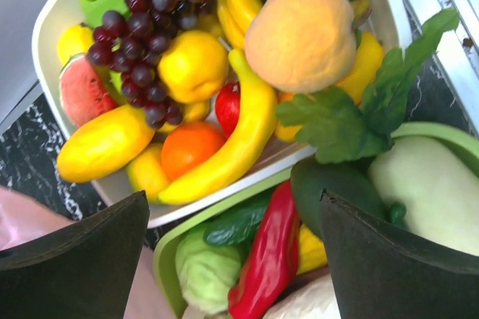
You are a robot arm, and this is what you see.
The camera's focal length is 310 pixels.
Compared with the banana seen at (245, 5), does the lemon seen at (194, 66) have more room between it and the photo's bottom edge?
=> no
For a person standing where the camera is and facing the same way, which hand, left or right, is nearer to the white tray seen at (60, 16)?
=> left
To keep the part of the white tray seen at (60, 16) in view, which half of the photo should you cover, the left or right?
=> right
